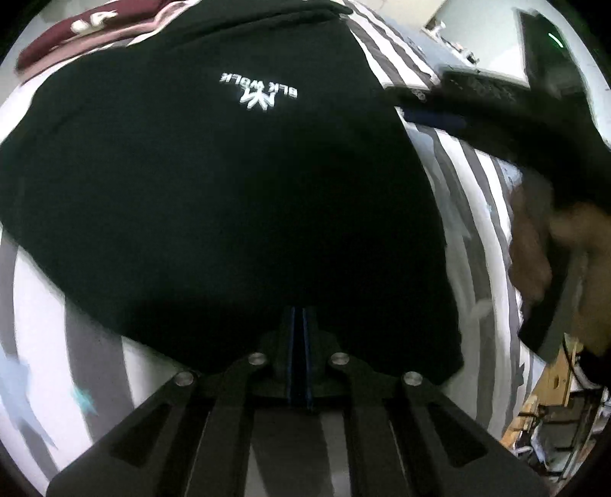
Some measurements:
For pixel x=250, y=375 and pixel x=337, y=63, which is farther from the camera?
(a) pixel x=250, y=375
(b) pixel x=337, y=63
b
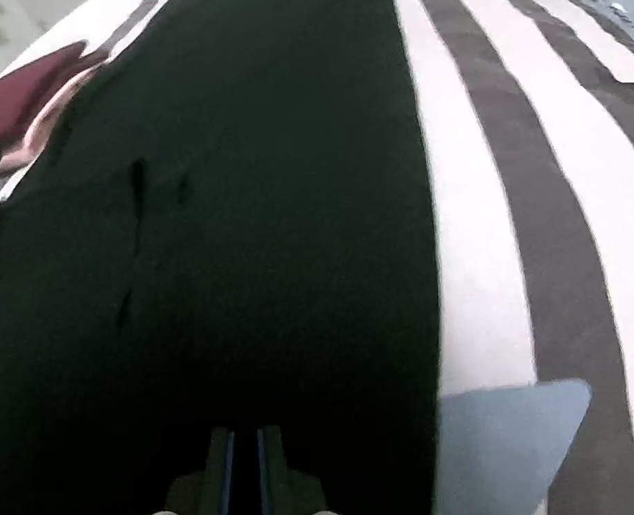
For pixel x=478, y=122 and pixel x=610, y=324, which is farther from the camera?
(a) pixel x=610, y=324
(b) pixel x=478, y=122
b
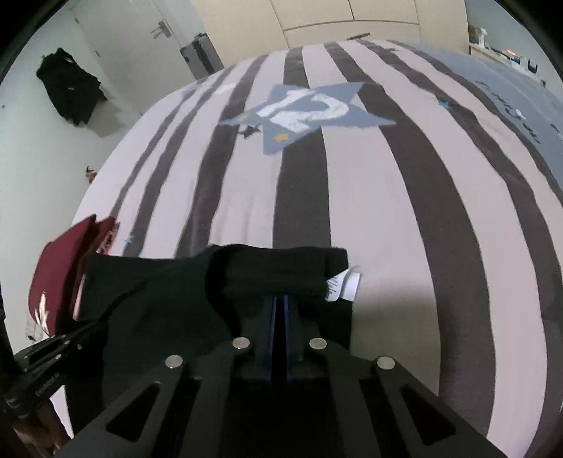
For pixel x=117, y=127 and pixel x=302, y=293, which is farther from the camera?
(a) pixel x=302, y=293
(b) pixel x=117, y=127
b
